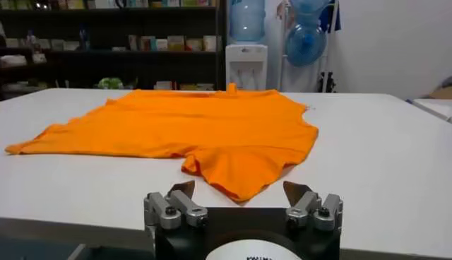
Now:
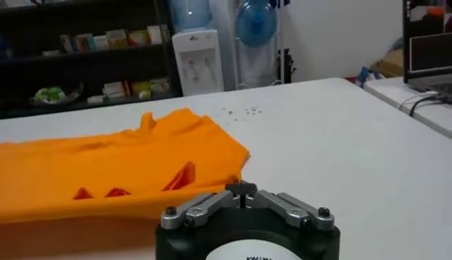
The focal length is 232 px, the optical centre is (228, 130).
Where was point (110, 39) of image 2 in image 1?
[170, 43]
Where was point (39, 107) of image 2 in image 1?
hidden
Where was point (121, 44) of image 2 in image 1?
[178, 48]
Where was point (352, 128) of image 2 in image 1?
[399, 128]
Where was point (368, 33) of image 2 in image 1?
[416, 67]
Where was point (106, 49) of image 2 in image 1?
[165, 51]
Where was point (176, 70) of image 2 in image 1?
[222, 78]
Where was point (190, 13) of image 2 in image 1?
[245, 27]
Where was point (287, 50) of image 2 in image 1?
[330, 73]
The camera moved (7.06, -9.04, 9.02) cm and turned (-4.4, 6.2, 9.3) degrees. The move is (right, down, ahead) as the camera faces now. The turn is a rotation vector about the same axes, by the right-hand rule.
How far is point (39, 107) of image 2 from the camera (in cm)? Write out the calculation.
Same point in image 1: hidden, so can't triangulate
Estimated depth ≈ 183.7 cm
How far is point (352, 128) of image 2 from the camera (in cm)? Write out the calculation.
Same point in image 1: (399, 128)
Lens distortion: small
Corrected for the turn = (399, 128) rotated by (4.4, -6.2, -9.3) degrees = (360, 87)
Parallax in y = 87 - 128 = -41 px
Pixels from centre = 87 - 130 = -43 px
Depth = (focal length * move down - pixels from centre * move ahead) / parallax = (232 * (-9.04) - (-43) * 9.02) / (-41) = (-2097.28 - (-387.86)) / (-41) = -1709.42 / (-41) = 41.7 cm
